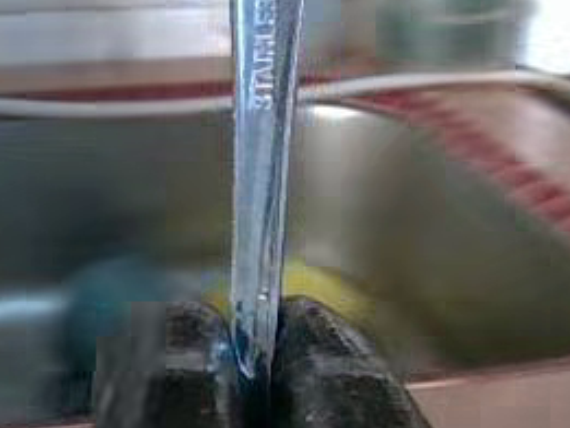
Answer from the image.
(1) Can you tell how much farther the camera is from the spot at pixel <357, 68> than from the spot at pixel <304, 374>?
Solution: 0.525 metres.
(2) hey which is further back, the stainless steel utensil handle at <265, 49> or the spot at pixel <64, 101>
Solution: The spot at pixel <64, 101>.
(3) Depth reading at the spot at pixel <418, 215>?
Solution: 0.553 metres.
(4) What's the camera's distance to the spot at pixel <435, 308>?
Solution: 0.540 metres.
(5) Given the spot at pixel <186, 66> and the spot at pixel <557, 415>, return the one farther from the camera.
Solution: The spot at pixel <186, 66>.
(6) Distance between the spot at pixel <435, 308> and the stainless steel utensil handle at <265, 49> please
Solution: 0.463 metres.
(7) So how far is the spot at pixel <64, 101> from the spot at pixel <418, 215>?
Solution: 0.228 metres.
